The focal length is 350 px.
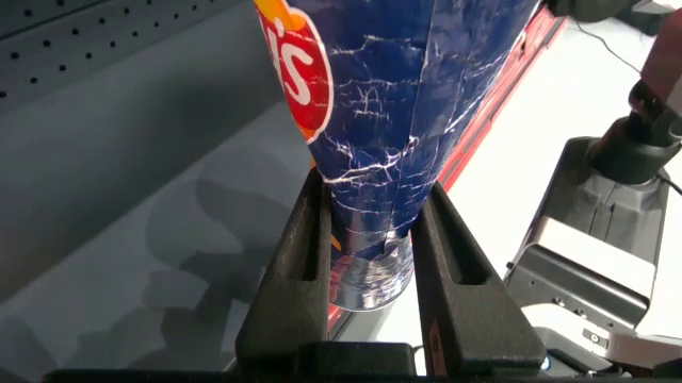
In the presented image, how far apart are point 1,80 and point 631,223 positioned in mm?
718

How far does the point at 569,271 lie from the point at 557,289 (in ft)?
0.092

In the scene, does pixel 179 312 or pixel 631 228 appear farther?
pixel 631 228

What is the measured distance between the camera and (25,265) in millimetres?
225

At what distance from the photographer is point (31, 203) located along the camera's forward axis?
246 millimetres

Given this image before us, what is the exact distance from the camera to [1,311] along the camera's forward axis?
0.210 m

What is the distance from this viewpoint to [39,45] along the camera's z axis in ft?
0.924

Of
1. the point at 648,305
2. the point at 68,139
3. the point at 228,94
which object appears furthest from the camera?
the point at 648,305

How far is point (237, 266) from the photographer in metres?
0.251

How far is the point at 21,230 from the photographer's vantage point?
9.28 inches

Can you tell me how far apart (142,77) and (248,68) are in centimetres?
10.2

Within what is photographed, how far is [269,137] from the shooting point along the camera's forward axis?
320 mm

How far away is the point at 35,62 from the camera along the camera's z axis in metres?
0.285

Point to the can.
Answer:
(372,96)

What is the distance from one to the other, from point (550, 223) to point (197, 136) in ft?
1.492

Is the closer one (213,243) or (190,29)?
(213,243)

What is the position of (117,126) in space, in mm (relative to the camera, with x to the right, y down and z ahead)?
(-193, -61, 297)

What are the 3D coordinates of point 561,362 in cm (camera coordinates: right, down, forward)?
(26.0, 19.7, 41.0)
